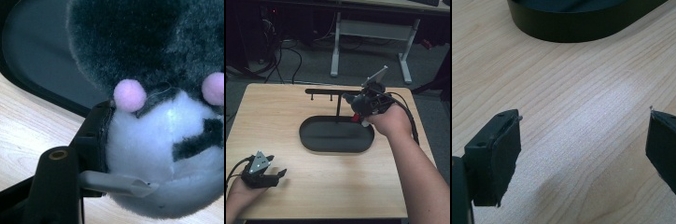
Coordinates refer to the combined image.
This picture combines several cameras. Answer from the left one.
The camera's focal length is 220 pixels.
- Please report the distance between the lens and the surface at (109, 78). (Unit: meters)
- Roughly 0.065 meters.
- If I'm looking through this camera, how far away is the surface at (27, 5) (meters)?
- Roughly 0.312 meters.
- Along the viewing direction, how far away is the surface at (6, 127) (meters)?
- Roughly 0.317 meters.
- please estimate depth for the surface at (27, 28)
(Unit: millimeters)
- Roughly 312 millimeters.
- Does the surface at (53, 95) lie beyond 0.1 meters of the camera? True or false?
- True.
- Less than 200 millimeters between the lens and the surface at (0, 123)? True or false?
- False.
